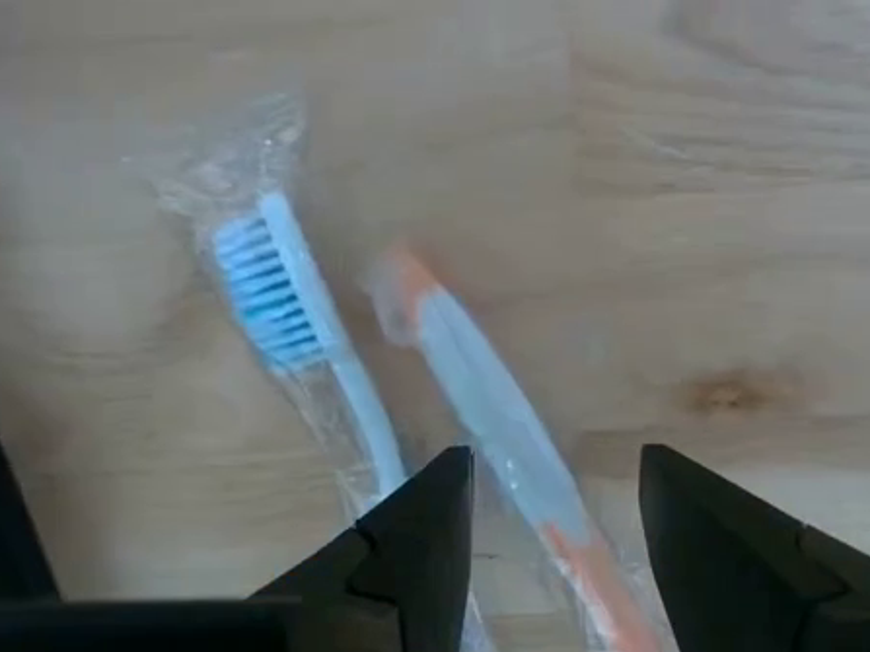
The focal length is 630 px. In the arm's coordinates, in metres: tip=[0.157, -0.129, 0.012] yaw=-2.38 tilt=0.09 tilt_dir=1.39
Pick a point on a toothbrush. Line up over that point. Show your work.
Toothbrush: at (495, 409)
Where the gripper would land: (550, 405)
Error right in the image ~ -0.011 m
Error up in the image ~ 0.000 m
Image right, in the arm's axes = (cos(yaw), sin(yaw)) = (cos(-2.38), sin(-2.38)) = (-0.724, -0.690)
Image up, in the arm's axes = (-sin(yaw), cos(yaw)) = (0.690, -0.724)
Move = error right * image right + error up * image up = -0.011 * (-0.724, -0.690) + 0.000 * (0.690, -0.724) = (0.008, 0.008) m
New position = tip + move = (0.157, -0.129) + (0.008, 0.008) = (0.165, -0.121) m
Length of the move = sqrt(0.008**2 + 0.008**2) = 0.011 m
Lined up before moving (within 0.02 m)? 0.011 < 0.02, so yes
